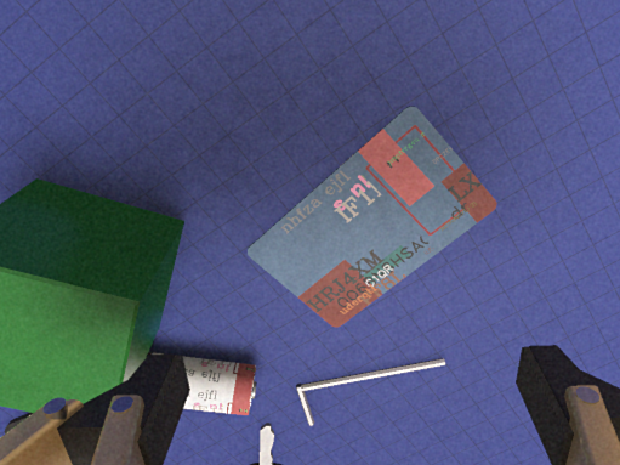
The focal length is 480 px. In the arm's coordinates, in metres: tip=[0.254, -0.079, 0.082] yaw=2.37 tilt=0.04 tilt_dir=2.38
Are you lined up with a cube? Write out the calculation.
Cube: pixel (53, 296)
Where the gripper would land: (339, 237)
Error right in the picture ≈ -0.082 m
Error up in the picture ≈ 0.015 m, after correcting for the viewing angle (in raw pixels, the point is below the landing spot)
Picture right, in the arm's axes = (cos(yaw), sin(yaw)) = (cos(2.37), sin(2.37)) = (-0.717, 0.697)
Picture up, in the arm's axes = (-sin(yaw), cos(yaw)) = (-0.697, -0.717)
Move = error right · picture right + error up · picture up = -0.082 · (-0.717, 0.697) + 0.015 · (-0.697, -0.717) = (0.048, -0.068) m
New position = tip + move = (0.254, -0.079) + (0.048, -0.068) = (0.302, -0.147) m
Distance to move = √(0.048² + (-0.068)²) = 0.083 m
Lined up (within 0.02 m)? 0.083 ≥ 0.02, so no
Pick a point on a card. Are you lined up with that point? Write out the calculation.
Card: pixel (374, 220)
Where the gripper would land: (339, 237)
Error right in the picture ≈ 0.014 m
Error up in the picture ≈ 0.007 m
Picture right, in the arm's axes = (cos(yaw), sin(yaw)) = (cos(2.37), sin(2.37)) = (-0.717, 0.697)
Picture up, in the arm's axes = (-sin(yaw), cos(yaw)) = (-0.697, -0.717)
Move = error right · picture right + error up · picture up = 0.014 · (-0.717, 0.697) + 0.007 · (-0.697, -0.717) = (-0.015, 0.005) m
New position = tip + move = (0.254, -0.079) + (-0.015, 0.005) = (0.239, -0.074) m
Distance to move = √((-0.015)² + 0.005²) = 0.016 m
Lined up (within 0.02 m)? 0.016 < 0.02, so yes
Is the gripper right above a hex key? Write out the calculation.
Hex key: pixel (358, 378)
Where the gripper would land: (339, 237)
Error right in the picture ≈ 0.006 m
Error up in the picture ≈ -0.072 m
Picture right, in the arm's axes = (cos(yaw), sin(yaw)) = (cos(2.37), sin(2.37)) = (-0.717, 0.697)
Picture up, in the arm's axes = (-sin(yaw), cos(yaw)) = (-0.697, -0.717)
Move = error right · picture right + error up · picture up = 0.006 · (-0.717, 0.697) + (-0.072) · (-0.697, -0.717) = (0.046, 0.056) m
New position = tip + move = (0.254, -0.079) + (0.046, 0.056) = (0.300, -0.023) m
Distance to move = √(0.046² + 0.056²) = 0.072 m
Lined up (within 0.02 m)? 0.072 ≥ 0.02, so no
